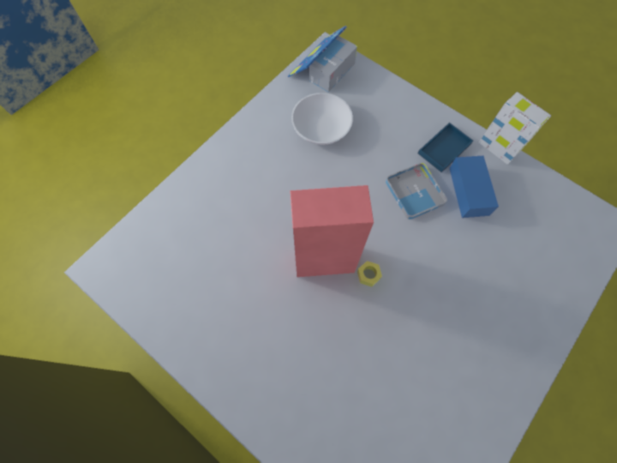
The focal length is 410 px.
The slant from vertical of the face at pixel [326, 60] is 90 deg.
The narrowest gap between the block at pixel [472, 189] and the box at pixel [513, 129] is 2 inches.
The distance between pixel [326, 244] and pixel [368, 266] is 7 inches.
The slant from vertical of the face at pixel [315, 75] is 0 deg.
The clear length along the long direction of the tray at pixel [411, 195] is 4 inches.
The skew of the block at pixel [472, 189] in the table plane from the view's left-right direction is 85 deg.
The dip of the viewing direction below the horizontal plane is 68 deg.
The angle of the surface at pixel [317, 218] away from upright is 90 deg.
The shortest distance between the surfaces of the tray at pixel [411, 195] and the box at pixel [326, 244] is 5 inches.
